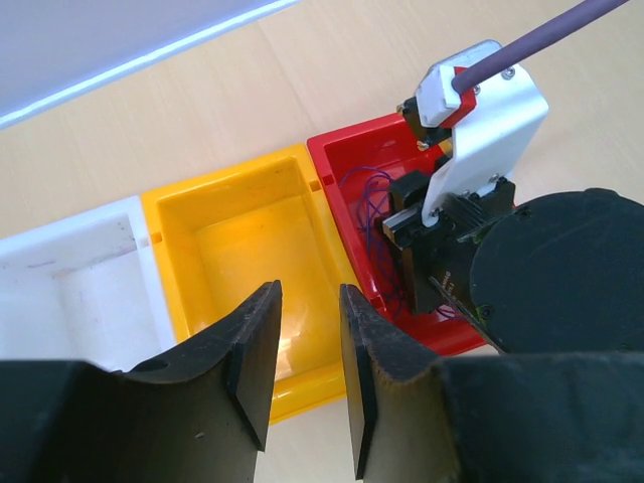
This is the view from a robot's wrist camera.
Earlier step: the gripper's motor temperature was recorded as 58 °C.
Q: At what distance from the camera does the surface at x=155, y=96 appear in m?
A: About 0.373 m.
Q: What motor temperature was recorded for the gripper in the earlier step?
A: The recorded motor temperature was 58 °C.
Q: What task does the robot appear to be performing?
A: Sorting items into bins
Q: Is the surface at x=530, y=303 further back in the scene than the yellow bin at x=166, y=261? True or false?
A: False.
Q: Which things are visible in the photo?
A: White, yellow and red bins, purple strands, gripper jaws, a second robotic device, a light wooden surface
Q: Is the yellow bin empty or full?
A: The yellow bin is empty.
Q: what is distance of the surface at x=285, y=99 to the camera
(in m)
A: About 0.372 m.
